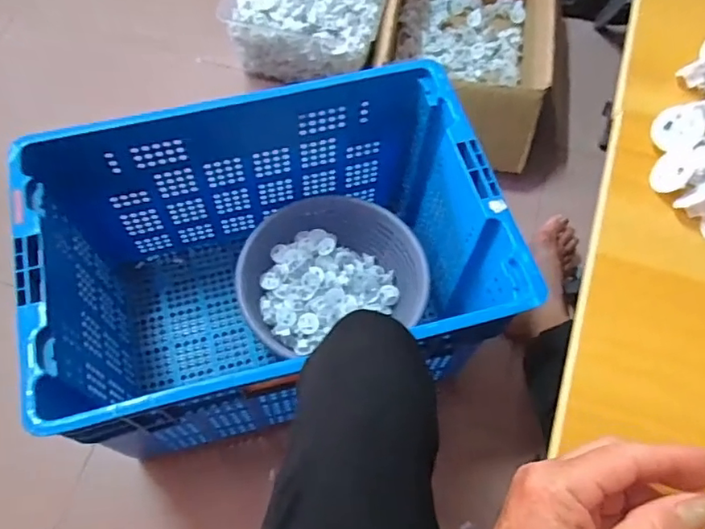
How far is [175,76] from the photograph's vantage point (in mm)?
1403

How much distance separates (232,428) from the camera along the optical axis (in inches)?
31.23

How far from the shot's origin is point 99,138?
74.2 cm

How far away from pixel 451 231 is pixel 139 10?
1.15 metres

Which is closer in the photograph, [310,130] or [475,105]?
[310,130]

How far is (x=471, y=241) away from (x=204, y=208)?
0.44 metres

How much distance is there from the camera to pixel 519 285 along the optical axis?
2.126ft

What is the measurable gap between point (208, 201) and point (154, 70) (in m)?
0.69

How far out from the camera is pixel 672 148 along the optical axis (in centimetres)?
41.9

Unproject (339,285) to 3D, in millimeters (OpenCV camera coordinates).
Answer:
(-23, 37, 908)

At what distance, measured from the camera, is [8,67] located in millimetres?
1317

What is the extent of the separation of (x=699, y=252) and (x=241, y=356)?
2.239ft

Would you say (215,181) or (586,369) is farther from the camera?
(215,181)

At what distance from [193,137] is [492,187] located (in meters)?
0.42

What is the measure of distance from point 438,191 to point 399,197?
16.3 cm

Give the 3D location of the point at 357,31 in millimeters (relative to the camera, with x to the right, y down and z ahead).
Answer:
(9, -439, 1102)

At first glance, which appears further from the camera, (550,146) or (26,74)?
(26,74)

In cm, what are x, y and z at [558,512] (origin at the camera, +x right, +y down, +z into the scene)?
(9.5, 11.4, 24.5)

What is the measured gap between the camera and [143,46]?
1.45 meters

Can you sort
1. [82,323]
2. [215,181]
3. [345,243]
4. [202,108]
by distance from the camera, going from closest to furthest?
[82,323] < [202,108] < [215,181] < [345,243]

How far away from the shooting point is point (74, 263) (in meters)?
0.73

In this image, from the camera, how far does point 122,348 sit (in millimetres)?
839

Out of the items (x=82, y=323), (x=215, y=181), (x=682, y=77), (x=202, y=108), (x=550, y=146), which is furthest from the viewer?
(x=550, y=146)
